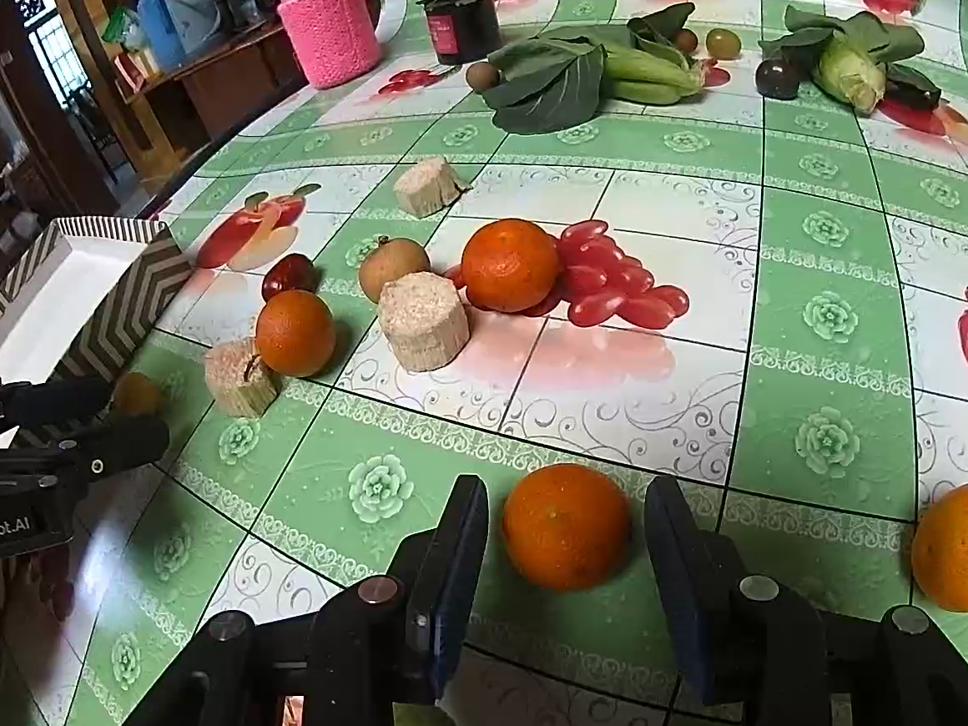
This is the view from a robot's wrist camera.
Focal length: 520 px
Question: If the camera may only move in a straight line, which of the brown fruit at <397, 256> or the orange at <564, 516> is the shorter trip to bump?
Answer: the orange

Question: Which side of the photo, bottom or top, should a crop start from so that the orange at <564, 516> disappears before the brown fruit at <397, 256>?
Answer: bottom

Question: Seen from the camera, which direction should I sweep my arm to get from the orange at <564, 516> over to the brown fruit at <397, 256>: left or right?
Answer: left

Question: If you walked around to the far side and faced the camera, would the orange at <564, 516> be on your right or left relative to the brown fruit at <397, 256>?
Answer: left

